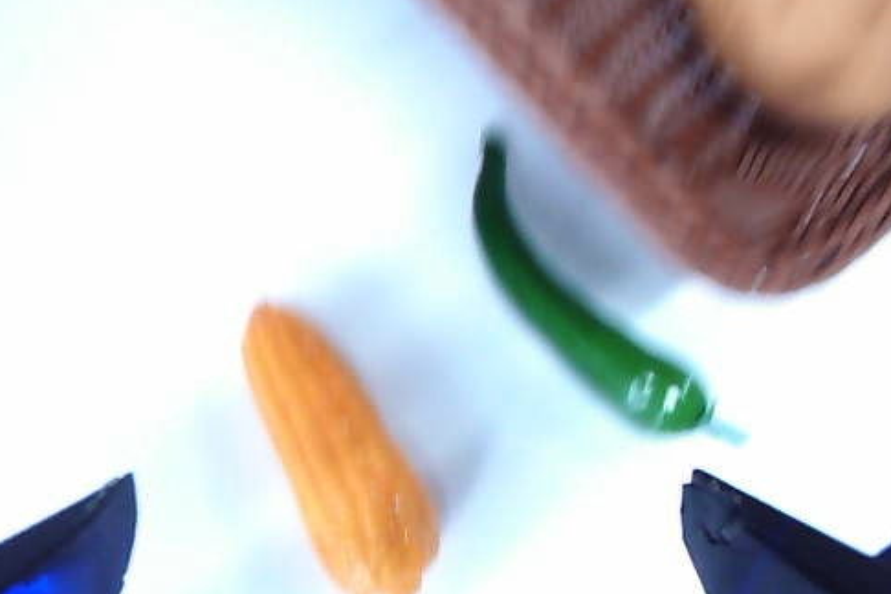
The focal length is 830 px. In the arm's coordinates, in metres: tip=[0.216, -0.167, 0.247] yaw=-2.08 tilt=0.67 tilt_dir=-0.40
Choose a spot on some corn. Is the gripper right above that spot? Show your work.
Corn: pixel (369, 514)
Where the gripper would land: (465, 559)
Gap right in the image ~ -0.032 m
Gap up in the image ~ 0.015 m
Image right, in the arm's axes = (cos(yaw), sin(yaw)) = (cos(-2.08), sin(-2.08)) = (-0.487, -0.873)
Image up, in the arm's axes = (-sin(yaw), cos(yaw)) = (0.873, -0.487)
Move = gap right * image right + gap up * image up = -0.032 * (-0.487, -0.873) + 0.015 * (0.873, -0.487) = (0.029, 0.021) m
Target = tip + move = (0.216, -0.167) + (0.029, 0.021) = (0.245, -0.146) m
Length of the move = sqrt(0.029**2 + 0.021**2) = 0.036 m
Lined up (within 0.02 m)? 0.036 >= 0.02, so no
